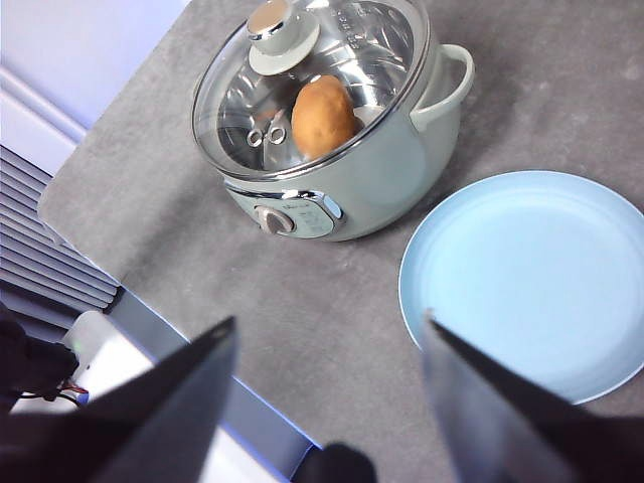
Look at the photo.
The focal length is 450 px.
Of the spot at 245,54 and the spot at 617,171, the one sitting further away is the spot at 245,54.
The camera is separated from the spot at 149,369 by 9.6 cm.
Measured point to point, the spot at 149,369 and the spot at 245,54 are 44.1 cm apart.
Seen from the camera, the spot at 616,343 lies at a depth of 33.5 cm.
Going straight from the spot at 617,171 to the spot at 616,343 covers 15.2 cm.
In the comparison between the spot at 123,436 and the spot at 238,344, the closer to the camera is the spot at 123,436.
